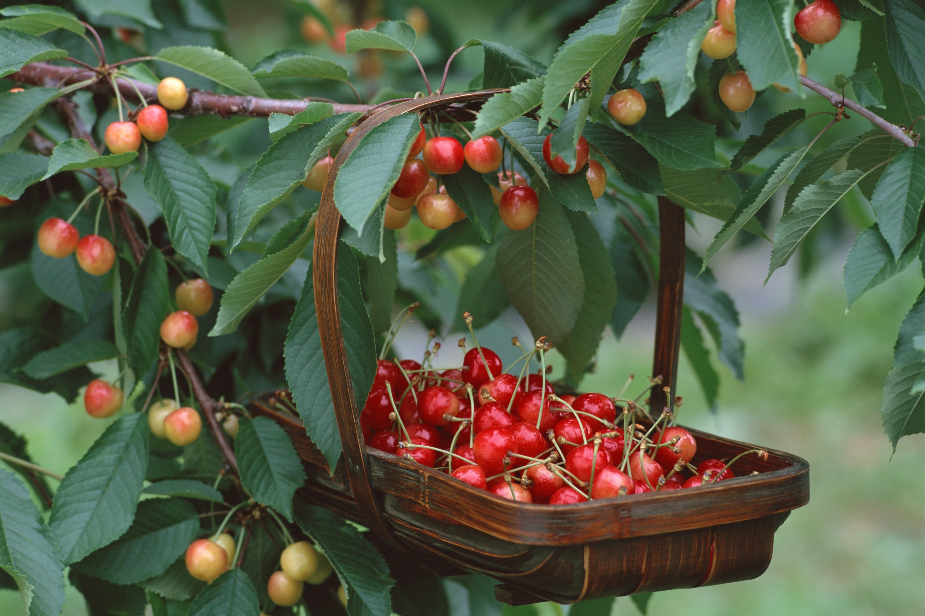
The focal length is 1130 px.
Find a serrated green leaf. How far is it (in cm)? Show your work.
Location: (543, 272)
Endpoints: (539, 190), (554, 344)
Size in the image = sqrt((554 - 539)^2 + (344 - 190)^2) = 155 px
Physical size: about 8.9 cm
Distance from the camera = focal length * physical size / size in the image = 1130 * 8.9 / 155 = 64.9 cm
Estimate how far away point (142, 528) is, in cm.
62.7
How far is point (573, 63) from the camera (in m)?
0.509
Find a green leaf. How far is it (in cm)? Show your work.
Location: (314, 360)
Endpoints: (331, 471), (342, 245)
Size in the image = sqrt((342 - 331)^2 + (471 - 245)^2) = 226 px
Physical size: about 11.5 cm
Distance from the camera = focal length * physical size / size in the image = 1130 * 11.5 / 226 = 57.5 cm
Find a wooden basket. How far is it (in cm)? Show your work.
Location: (543, 531)
Endpoints: (256, 401), (765, 568)
Size in the image = sqrt((765 - 256)^2 + (568 - 401)^2) = 536 px
Physical size: about 24.1 cm
Distance from the camera = focal length * physical size / size in the image = 1130 * 24.1 / 536 = 50.8 cm
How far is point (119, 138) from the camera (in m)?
0.621
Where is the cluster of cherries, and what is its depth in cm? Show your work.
Location: (526, 433)
Endpoints: (365, 402), (765, 455)
Size in the image = sqrt((765 - 365)^2 + (455 - 402)^2) = 403 px
Physical size: about 20.5 cm
Distance from the camera = focal length * physical size / size in the image = 1130 * 20.5 / 403 = 57.5 cm
